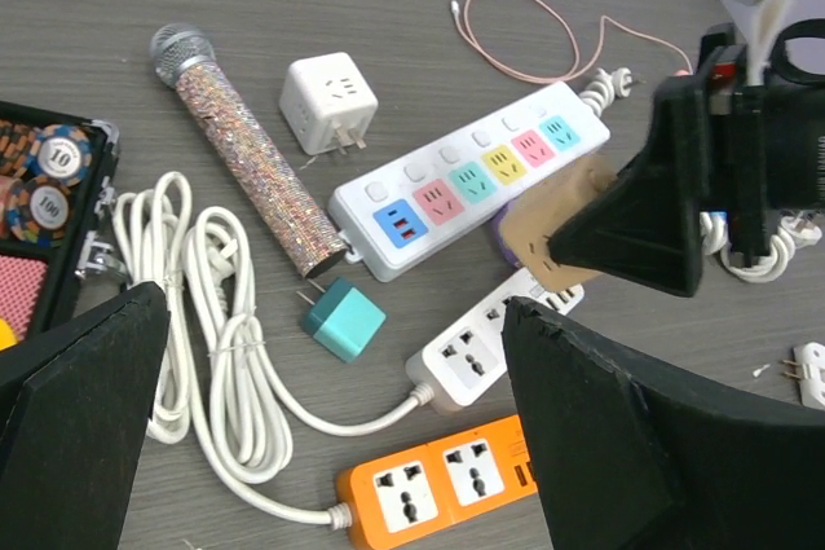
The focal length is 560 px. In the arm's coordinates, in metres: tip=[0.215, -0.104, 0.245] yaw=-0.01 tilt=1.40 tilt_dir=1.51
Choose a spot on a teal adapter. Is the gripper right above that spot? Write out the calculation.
Teal adapter: at (342, 322)
Spot straight below the gripper: (240, 447)
Error right in the image ≈ 0.060 m
Error up in the image ≈ 0.084 m
Image right, in the arm's axes = (cos(yaw), sin(yaw)) = (cos(-0.01), sin(-0.01)) = (1.000, -0.010)
Image up, in the arm's axes = (-sin(yaw), cos(yaw)) = (0.010, 1.000)
Move = error right * image right + error up * image up = 0.060 * (1.000, -0.010) + 0.084 * (0.010, 1.000) = (0.061, 0.083) m
Target = tip + move = (0.215, -0.104) + (0.061, 0.083) = (0.276, -0.021) m
Length of the move = sqrt(0.061^2 + 0.083^2) = 0.103 m
Lined up (within 0.02 m)? 0.103 >= 0.02, so no
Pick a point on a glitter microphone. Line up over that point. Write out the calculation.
Glitter microphone: at (181, 52)
Spot straight below the gripper: (240, 447)
Error right in the image ≈ -0.075 m
Error up in the image ≈ 0.279 m
Image right, in the arm's axes = (cos(yaw), sin(yaw)) = (cos(-0.01), sin(-0.01)) = (1.000, -0.010)
Image up, in the arm's axes = (-sin(yaw), cos(yaw)) = (0.010, 1.000)
Move = error right * image right + error up * image up = -0.075 * (1.000, -0.010) + 0.279 * (0.010, 1.000) = (-0.072, 0.280) m
Target = tip + move = (0.215, -0.104) + (-0.072, 0.280) = (0.143, 0.176) m
Length of the move = sqrt((-0.072)^2 + 0.280^2) = 0.289 m
Lined up before the move (within 0.02 m)? 0.289 >= 0.02, so no
